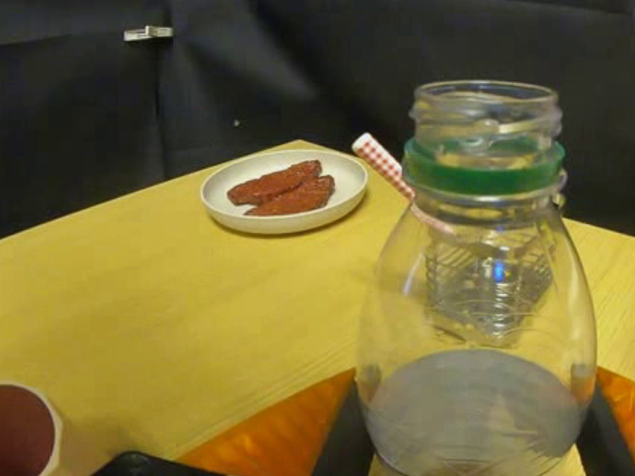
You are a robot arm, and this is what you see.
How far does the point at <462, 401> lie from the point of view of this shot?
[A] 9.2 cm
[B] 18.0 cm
A
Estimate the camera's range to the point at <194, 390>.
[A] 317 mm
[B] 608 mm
A
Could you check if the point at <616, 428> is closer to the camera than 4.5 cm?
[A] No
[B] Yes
A
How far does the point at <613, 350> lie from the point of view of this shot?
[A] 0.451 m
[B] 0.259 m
B
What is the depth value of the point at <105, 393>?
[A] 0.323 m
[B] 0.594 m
A
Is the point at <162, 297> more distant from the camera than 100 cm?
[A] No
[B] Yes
A
